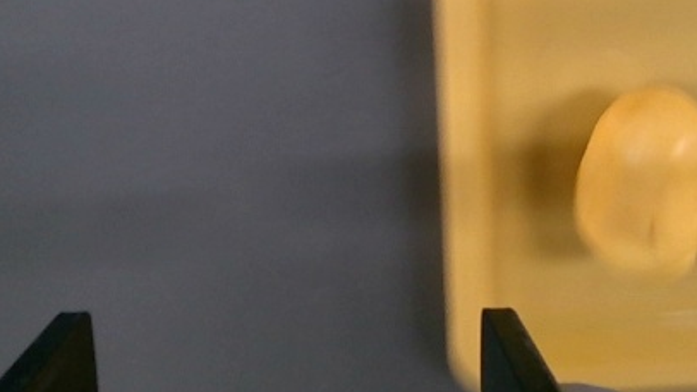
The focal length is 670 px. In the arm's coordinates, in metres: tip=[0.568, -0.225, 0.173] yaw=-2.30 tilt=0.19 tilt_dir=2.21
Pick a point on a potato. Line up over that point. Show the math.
Potato: at (653, 162)
Going straight down, the gripper lands at: (324, 128)
Offset right in the picture ≈ 0.149 m
Offset up in the picture ≈ -0.005 m
Picture right, in the arm's axes = (cos(yaw), sin(yaw)) = (cos(-2.30), sin(-2.30)) = (-0.666, -0.746)
Picture up, in the arm's axes = (-sin(yaw), cos(yaw)) = (0.746, -0.666)
Move = offset right · picture right + offset up · picture up = 0.149 · (-0.666, -0.746) + (-0.005) · (0.746, -0.666) = (-0.103, -0.108) m
Target = tip + move = (0.568, -0.225) + (-0.103, -0.108) = (0.465, -0.333) m
Distance to move = √((-0.103)² + (-0.108)²) = 0.149 m
Lined up before the move (within 0.02 m)? 0.149 ≥ 0.02, so no
